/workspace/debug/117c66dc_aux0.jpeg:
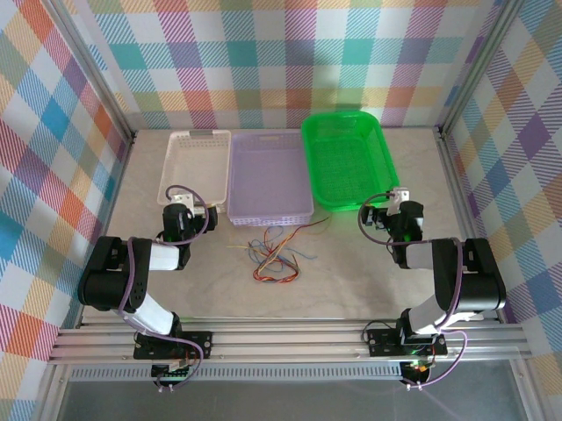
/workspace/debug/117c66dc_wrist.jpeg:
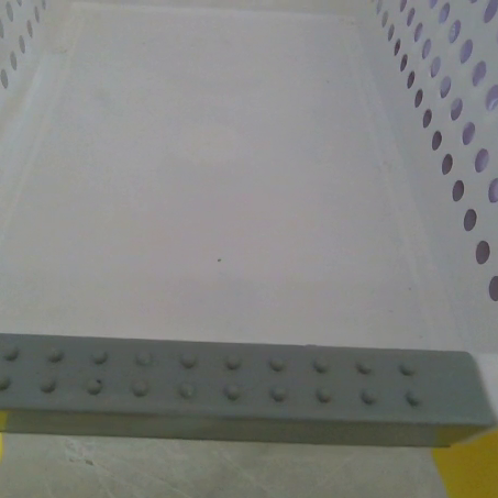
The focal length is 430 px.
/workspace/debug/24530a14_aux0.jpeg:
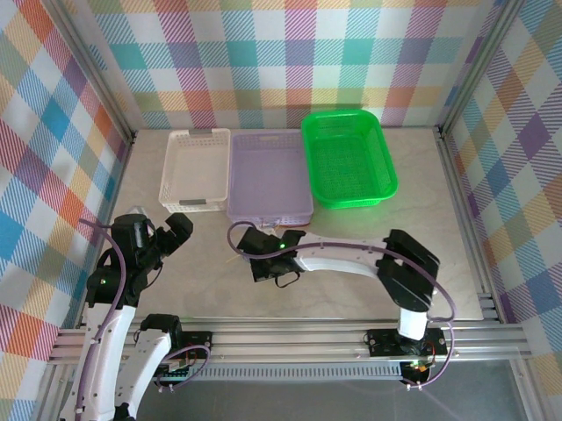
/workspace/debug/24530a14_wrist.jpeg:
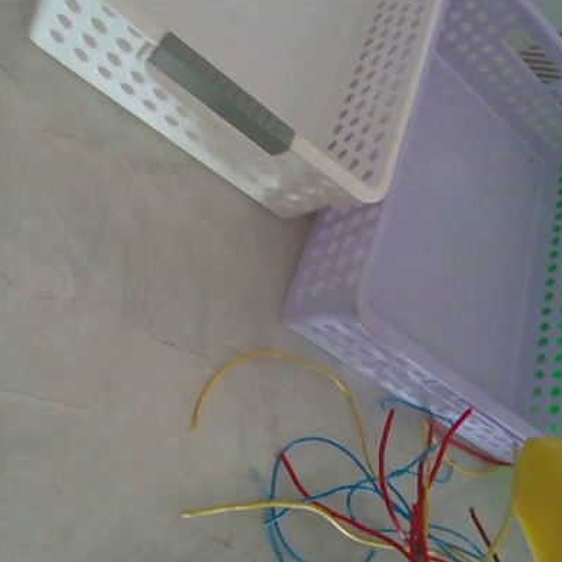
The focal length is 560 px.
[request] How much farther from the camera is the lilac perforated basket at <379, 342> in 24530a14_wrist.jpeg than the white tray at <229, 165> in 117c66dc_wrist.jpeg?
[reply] 8.9 centimetres
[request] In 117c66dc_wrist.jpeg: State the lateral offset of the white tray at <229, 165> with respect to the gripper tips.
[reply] right 0.8 centimetres
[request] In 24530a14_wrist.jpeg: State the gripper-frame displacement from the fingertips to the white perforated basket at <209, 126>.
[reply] left 1.0 centimetres, up 0.4 centimetres, forward 22.9 centimetres
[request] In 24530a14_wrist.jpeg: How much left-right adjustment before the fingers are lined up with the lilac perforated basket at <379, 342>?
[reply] right 7.7 centimetres
